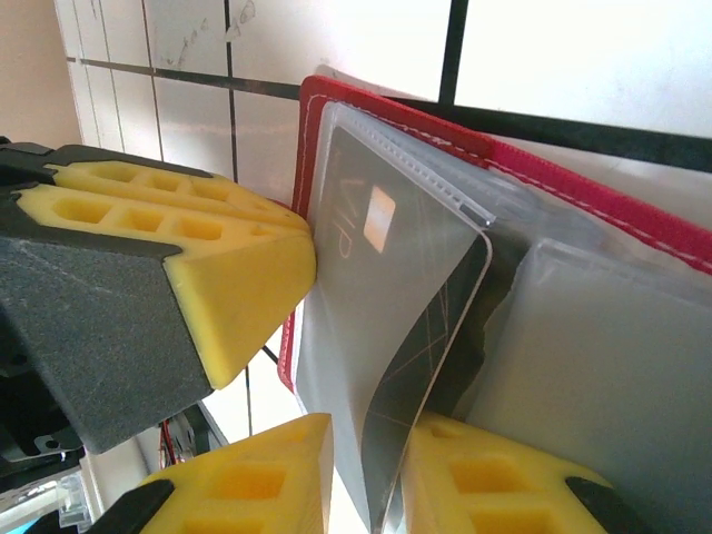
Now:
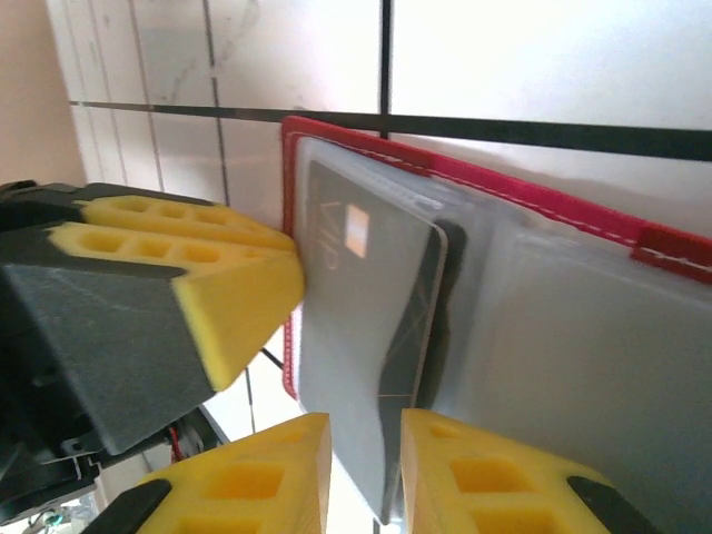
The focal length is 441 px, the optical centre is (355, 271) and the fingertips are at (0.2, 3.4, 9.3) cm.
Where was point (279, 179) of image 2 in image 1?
[296, 148]
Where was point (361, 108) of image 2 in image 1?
[414, 92]
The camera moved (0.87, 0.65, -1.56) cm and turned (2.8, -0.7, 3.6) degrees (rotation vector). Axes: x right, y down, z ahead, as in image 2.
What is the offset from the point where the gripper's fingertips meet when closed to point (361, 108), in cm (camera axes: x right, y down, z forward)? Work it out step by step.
Match in image 1: (414, 92)
Lens distortion: small
Corrected for the turn = (414, 92) rotated by (-2.8, 0.7, -3.6) degrees = (408, 113)
Disparity in x = 408 - 361 = 47 px
Pixels from centre = 408 - 355 = 53 px
Depth = (focal length × move right - pixels from centre × move ahead) / disparity = (441 × 0.87 - 53 × (-1.56)) / 47 = (383.67 - (-82.68)) / 47 = 466.35 / 47 = 9.9 cm
Right of the camera = (x - centre x) × depth / focal length = (361 - 355) × 9.9 / 441 = 0.1 cm
Down from the camera = (y - centre y) × depth / focal length = (108 - 271) × 9.9 / 441 = -3.7 cm
From the fingertips = (right, down, depth) - fingertips = (0.1, -3.7, 9.9) - (0.2, 3.4, 9.3) = (-0.1, -7.1, 0.6) cm
Between the fingers? no
